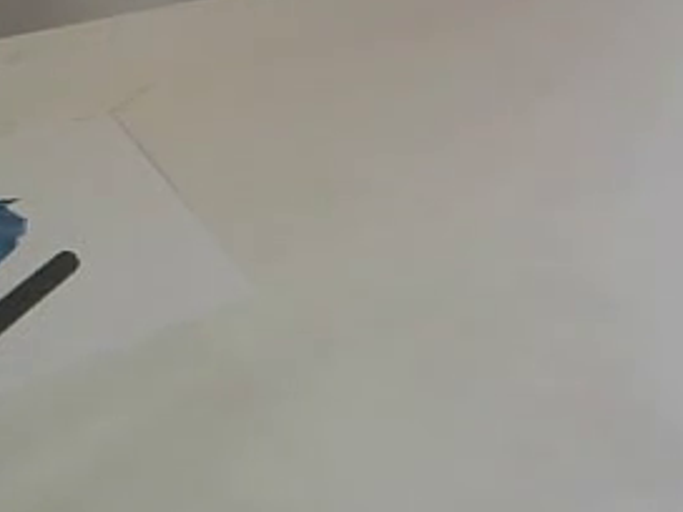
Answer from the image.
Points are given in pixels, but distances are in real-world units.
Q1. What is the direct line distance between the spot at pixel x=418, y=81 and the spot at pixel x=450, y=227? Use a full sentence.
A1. The spot at pixel x=418, y=81 and the spot at pixel x=450, y=227 are 0.125m apart.

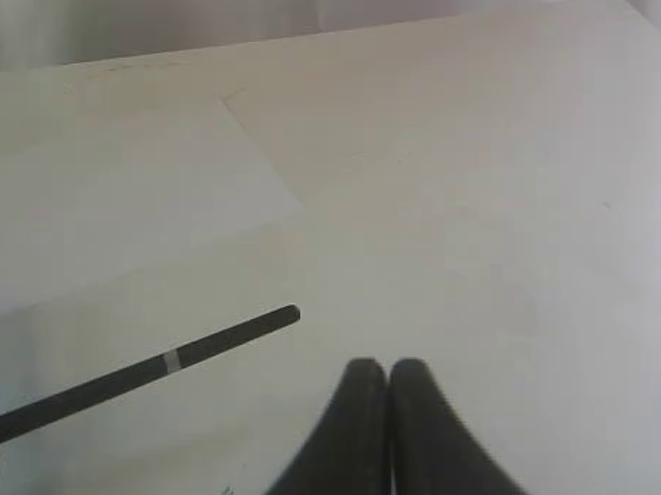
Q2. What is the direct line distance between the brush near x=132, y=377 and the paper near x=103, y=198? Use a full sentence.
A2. The brush near x=132, y=377 and the paper near x=103, y=198 are 0.221m apart.

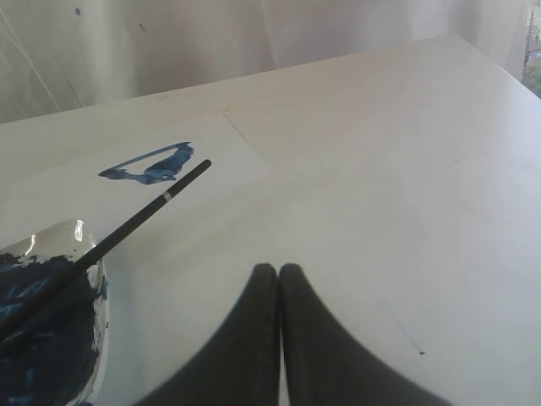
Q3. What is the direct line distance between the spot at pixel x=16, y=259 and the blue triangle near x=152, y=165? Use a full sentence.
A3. The spot at pixel x=16, y=259 and the blue triangle near x=152, y=165 are 0.179m apart.

